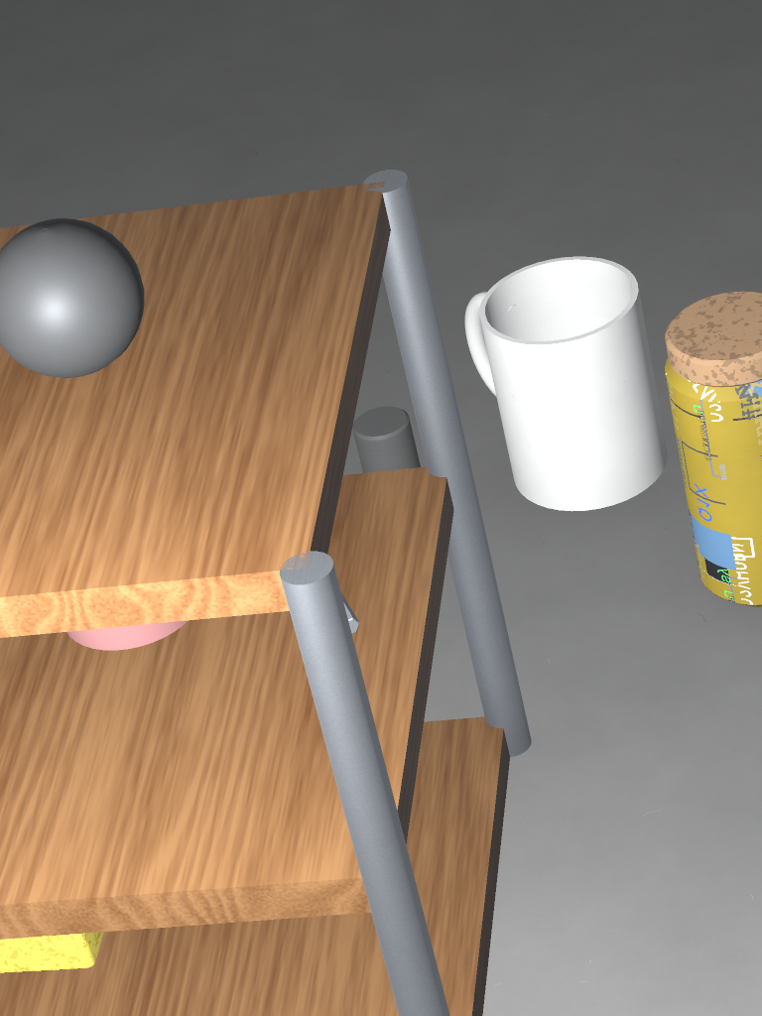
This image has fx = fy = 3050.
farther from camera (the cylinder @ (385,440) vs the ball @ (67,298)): the cylinder
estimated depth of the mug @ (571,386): 1.53 m
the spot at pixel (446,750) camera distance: 1.42 m
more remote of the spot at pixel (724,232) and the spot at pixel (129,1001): the spot at pixel (724,232)
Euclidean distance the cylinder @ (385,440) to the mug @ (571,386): 0.11 m
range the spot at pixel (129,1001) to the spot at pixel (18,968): 0.06 m
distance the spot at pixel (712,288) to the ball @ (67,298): 0.66 m
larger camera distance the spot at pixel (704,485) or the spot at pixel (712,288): the spot at pixel (712,288)
